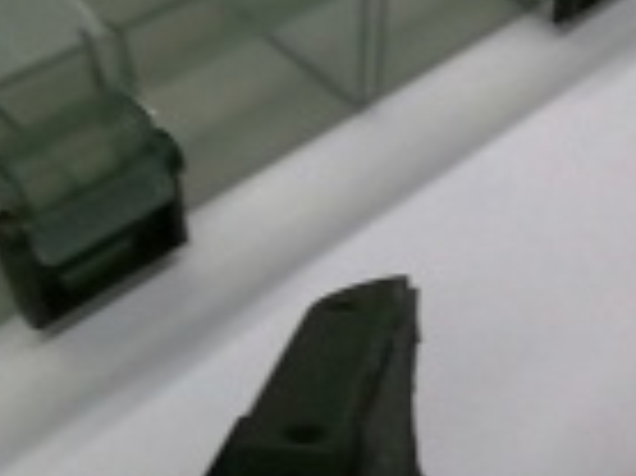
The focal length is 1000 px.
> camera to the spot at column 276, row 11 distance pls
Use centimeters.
15.6 cm.
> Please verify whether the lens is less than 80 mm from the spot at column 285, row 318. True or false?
false
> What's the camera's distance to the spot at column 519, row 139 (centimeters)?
About 18.8 cm from the camera.
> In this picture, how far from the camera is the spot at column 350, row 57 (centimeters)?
Maybe 17.7 cm.
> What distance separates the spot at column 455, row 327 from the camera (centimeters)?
16.0 cm, roughly.
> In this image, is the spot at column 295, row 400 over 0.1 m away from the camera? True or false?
false
